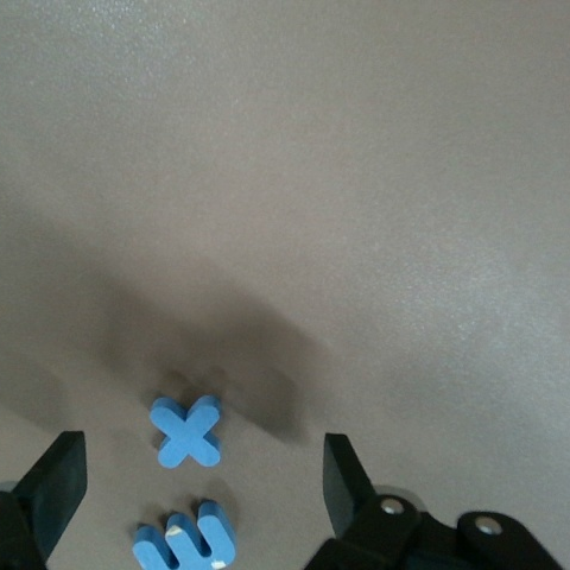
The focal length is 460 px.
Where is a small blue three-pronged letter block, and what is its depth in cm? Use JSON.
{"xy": [183, 551], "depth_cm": 17.2}
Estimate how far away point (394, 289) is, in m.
0.15
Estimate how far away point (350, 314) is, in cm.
15.6
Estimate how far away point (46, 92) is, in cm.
14.2
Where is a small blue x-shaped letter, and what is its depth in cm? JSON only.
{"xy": [185, 428], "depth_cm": 16.0}
